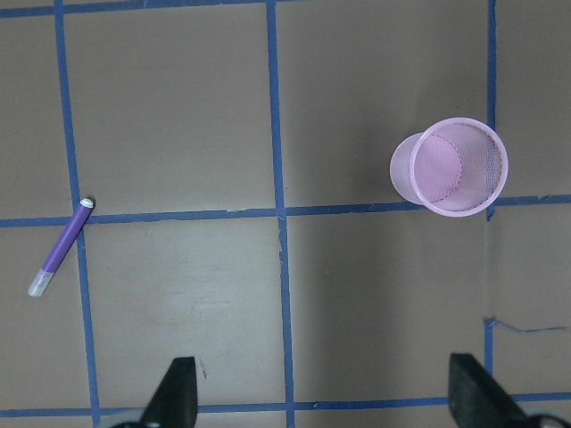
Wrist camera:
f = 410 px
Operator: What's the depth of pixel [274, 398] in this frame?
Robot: The camera is 50.5 centimetres from pixel [274, 398].
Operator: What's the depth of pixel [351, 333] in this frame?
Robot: The camera is 49.5 centimetres from pixel [351, 333].
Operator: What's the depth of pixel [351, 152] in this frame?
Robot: The camera is 47.5 centimetres from pixel [351, 152].
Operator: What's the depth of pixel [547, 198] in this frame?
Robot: The camera is 47.7 centimetres from pixel [547, 198].
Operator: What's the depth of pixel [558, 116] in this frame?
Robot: The camera is 46.8 centimetres from pixel [558, 116].
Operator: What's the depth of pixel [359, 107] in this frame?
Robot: The camera is 47.0 centimetres from pixel [359, 107].
